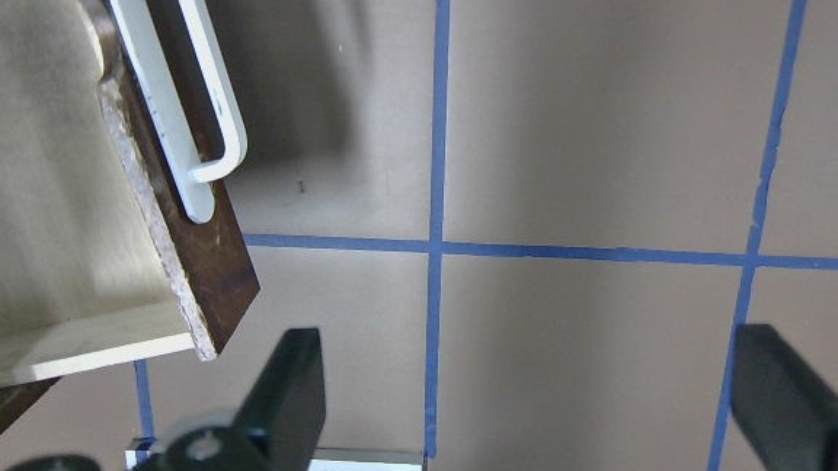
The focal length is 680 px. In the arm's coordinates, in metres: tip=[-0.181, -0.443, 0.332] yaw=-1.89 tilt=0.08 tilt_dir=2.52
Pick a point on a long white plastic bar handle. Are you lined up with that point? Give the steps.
Long white plastic bar handle: pixel (192, 173)
Where the gripper would land: (515, 96)
Error right in the picture ≈ -0.157 m
Error up in the picture ≈ -0.008 m
Picture right, in the arm's axes = (cos(yaw), sin(yaw)) = (cos(-1.89), sin(-1.89)) = (-0.314, -0.949)
Picture up, in the arm's axes = (-sin(yaw), cos(yaw)) = (0.949, -0.314)
Move = error right · picture right + error up · picture up = -0.157 · (-0.314, -0.949) + (-0.008) · (0.949, -0.314) = (0.042, 0.152) m
Goal = tip + move = (-0.181, -0.443) + (0.042, 0.152) = (-0.139, -0.291) m
Length of the move = √(0.042² + 0.152²) = 0.158 m
Lined up (within 0.02 m)? 0.158 ≥ 0.02, so no
